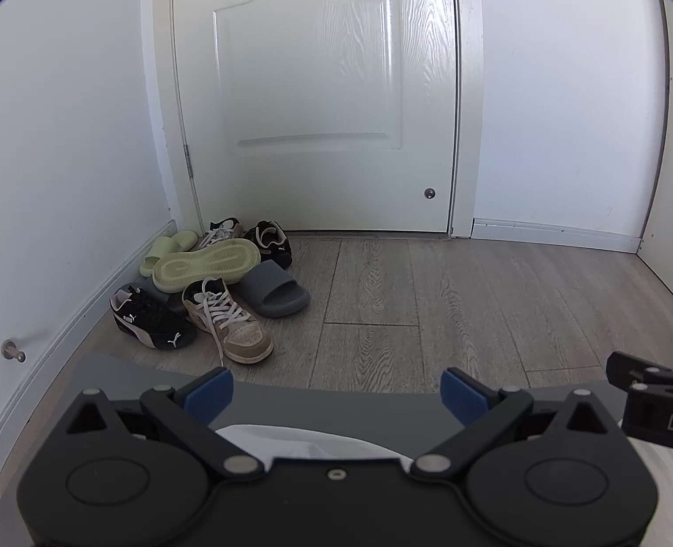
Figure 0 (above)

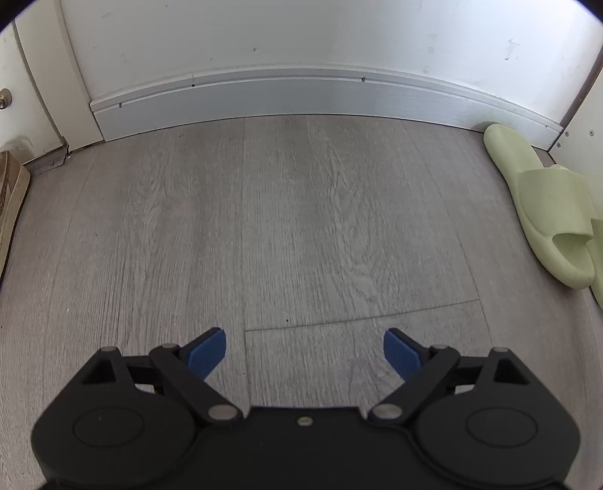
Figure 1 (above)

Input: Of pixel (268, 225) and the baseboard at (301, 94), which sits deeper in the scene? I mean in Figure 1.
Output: the baseboard at (301, 94)
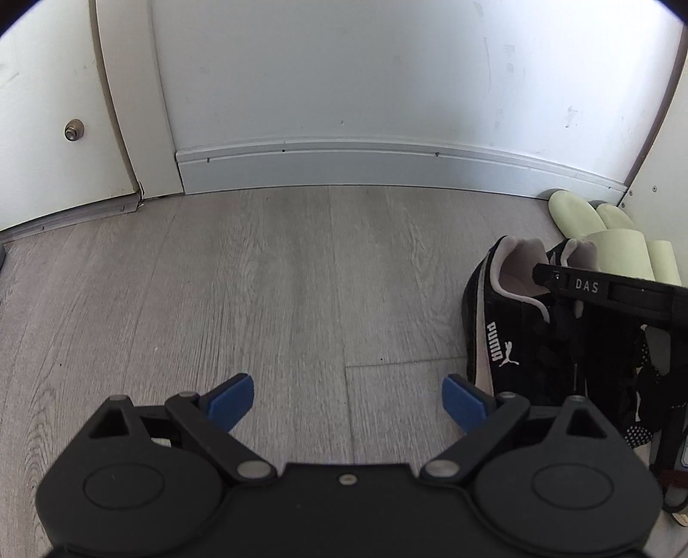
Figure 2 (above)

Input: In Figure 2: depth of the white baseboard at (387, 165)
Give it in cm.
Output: 38.7 centimetres
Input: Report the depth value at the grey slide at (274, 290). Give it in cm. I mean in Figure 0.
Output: 69.5 centimetres
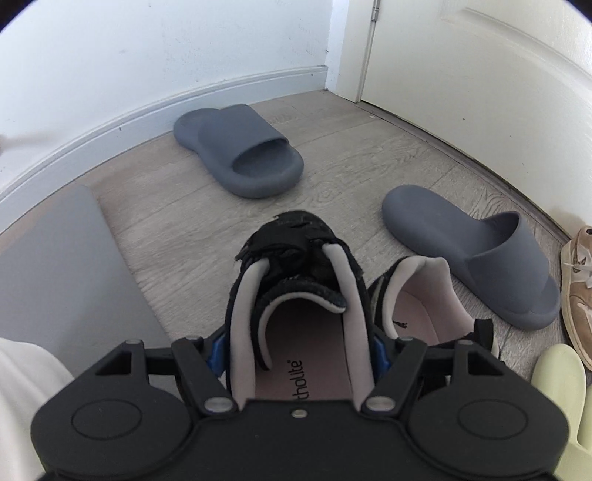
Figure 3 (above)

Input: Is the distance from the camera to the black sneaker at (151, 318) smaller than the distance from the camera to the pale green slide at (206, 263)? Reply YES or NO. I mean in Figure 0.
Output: YES
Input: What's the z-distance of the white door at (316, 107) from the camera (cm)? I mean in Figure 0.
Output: 81.9 centimetres
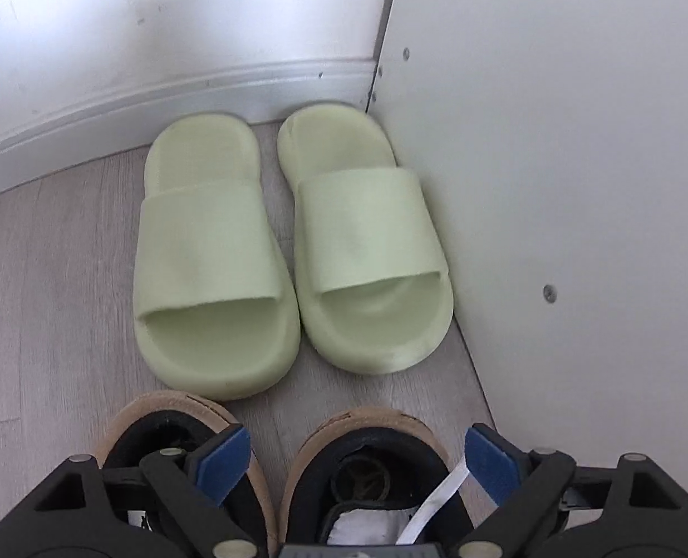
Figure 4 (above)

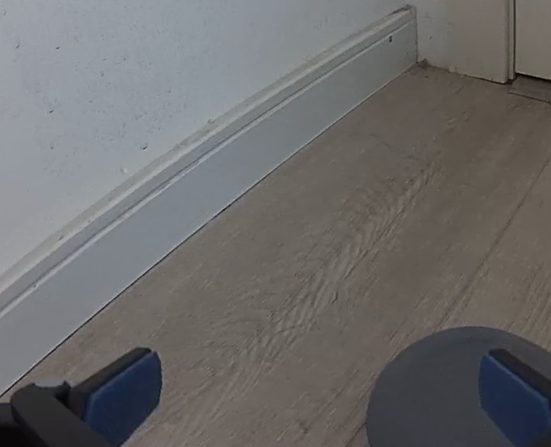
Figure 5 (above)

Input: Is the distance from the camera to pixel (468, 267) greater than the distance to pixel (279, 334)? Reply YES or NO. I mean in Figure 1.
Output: YES
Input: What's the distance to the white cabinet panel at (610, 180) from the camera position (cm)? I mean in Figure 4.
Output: 15.0 centimetres
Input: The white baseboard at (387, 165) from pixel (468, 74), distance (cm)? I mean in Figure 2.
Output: 16.4 centimetres
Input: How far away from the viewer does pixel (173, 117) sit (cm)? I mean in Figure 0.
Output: 85.1 centimetres
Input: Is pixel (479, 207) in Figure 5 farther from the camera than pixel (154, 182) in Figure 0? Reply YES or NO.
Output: NO
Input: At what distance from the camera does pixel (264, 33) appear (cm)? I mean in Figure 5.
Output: 41.3 centimetres
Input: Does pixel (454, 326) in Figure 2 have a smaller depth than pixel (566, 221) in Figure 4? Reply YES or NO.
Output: NO
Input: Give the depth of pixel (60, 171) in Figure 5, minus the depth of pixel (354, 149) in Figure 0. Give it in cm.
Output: -54.7 centimetres
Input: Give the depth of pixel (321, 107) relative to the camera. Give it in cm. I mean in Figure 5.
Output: 47.9 centimetres
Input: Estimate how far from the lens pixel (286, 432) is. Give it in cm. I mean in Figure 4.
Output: 25.5 centimetres
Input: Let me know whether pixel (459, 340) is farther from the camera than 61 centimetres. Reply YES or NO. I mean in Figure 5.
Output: NO
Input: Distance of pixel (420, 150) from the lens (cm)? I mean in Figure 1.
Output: 30.3 centimetres
